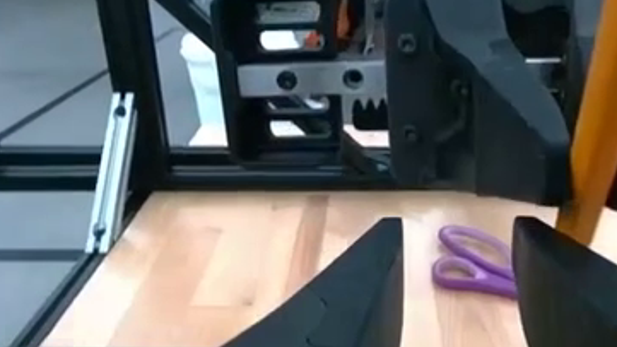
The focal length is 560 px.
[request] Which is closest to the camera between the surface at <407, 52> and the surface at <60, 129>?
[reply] the surface at <407, 52>
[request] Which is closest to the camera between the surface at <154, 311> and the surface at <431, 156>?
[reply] the surface at <431, 156>
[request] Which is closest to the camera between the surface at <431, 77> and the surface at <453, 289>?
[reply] the surface at <431, 77>
